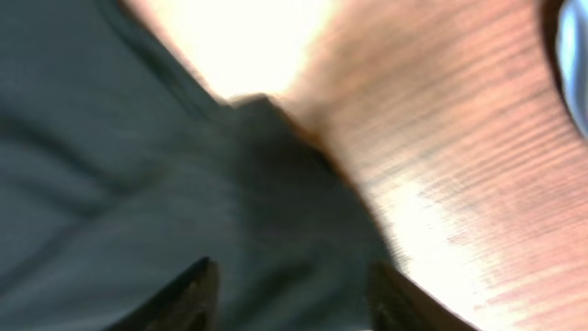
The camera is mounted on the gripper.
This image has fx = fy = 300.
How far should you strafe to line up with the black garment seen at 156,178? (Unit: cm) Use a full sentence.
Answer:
Relative to the jaws, the side-to-side position of the black garment seen at 156,178 is 6.8 centimeters to the left.
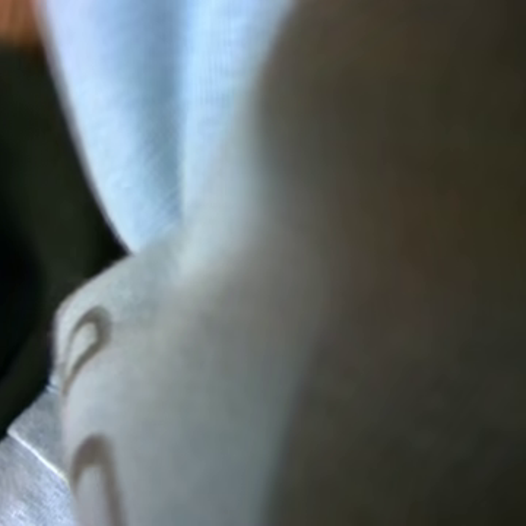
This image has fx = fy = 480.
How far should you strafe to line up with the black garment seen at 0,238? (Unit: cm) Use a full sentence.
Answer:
Relative to the jaws, the side-to-side position of the black garment seen at 0,238 is 11.0 centimeters to the left.
